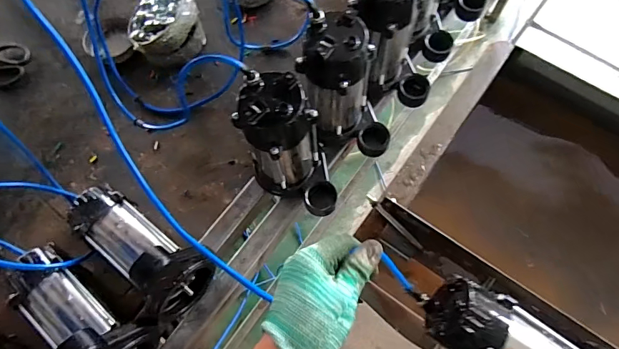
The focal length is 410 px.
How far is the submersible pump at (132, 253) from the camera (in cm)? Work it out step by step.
Edge pixels: (72, 204), (197, 302)
Real size: about 23.8 cm
Size in the image = sqrt((197 - 72)^2 + (302 - 204)^2) = 159 px
Depth = focal length * real size / size in the image = 410 * 23.8 / 159 = 61.4 cm
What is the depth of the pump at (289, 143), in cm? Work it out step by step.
Edge pixels: (254, 70), (315, 215)
Real size: about 23.5 cm
Size in the image = sqrt((315 - 254)^2 + (215 - 70)^2) = 157 px
Depth = focal length * real size / size in the image = 410 * 23.5 / 157 = 61.4 cm
